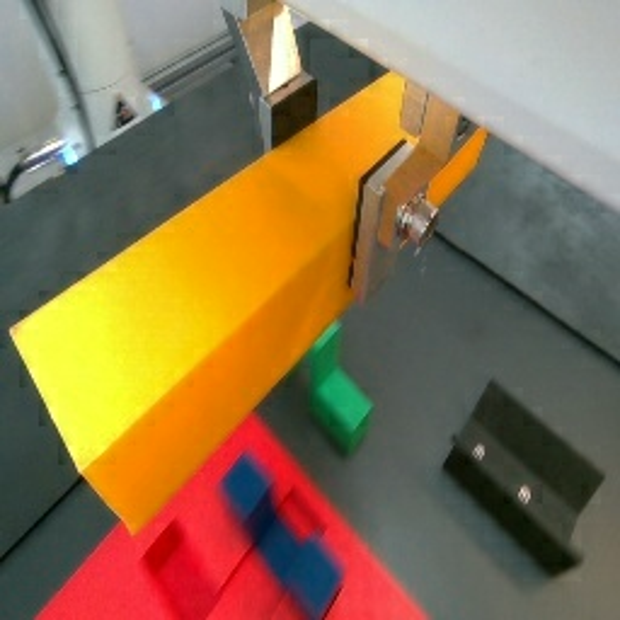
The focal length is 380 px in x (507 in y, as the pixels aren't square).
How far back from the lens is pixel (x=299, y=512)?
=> 13.4 in
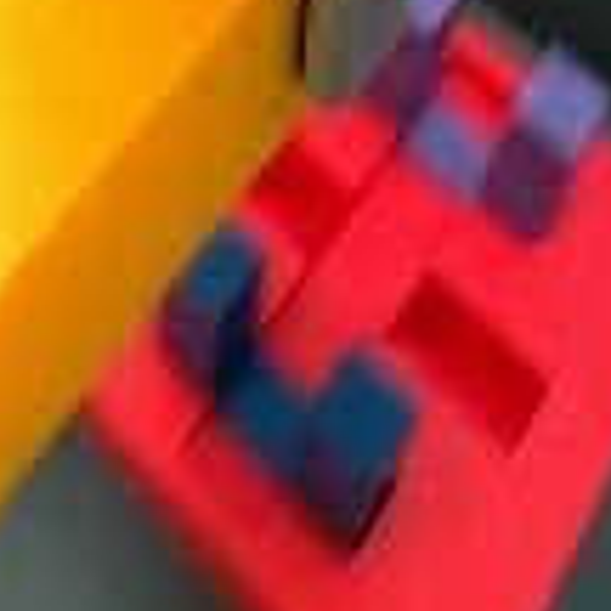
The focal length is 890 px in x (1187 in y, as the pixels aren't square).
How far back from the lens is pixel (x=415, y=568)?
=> 14.1 in
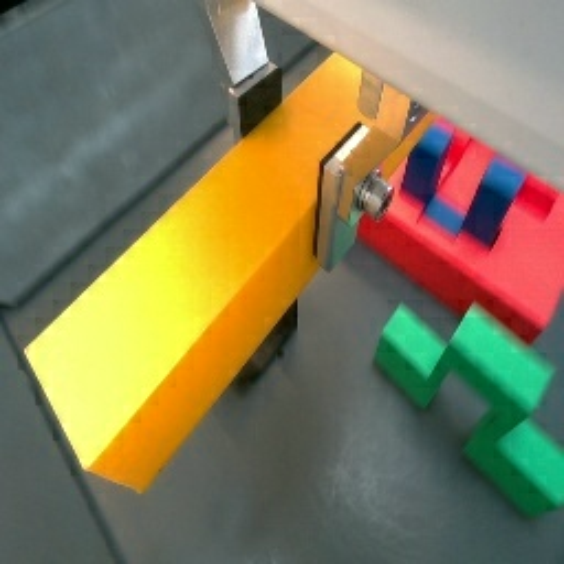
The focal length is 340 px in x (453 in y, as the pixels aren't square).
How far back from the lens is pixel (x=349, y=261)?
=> 16.3 in
